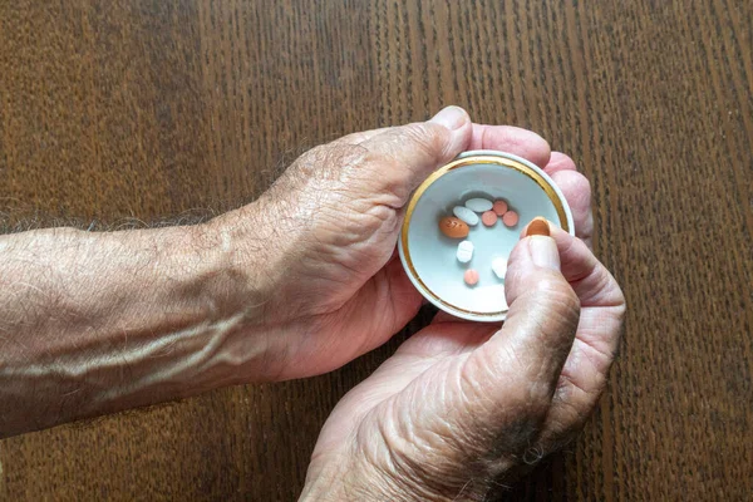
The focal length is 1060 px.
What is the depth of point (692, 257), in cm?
45.7
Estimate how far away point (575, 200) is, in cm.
43.8
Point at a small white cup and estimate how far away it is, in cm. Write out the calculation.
Location: (486, 240)
Opposite edges: (426, 298), (523, 160)
Span in pixels = √((523 - 426)² + (298 - 160)²) = 169 px
Real span ≈ 7.1 cm
Depth = focal length × real span / span in pixels = 1060 × 7.1 / 169 = 44.5 cm
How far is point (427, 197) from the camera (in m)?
0.445
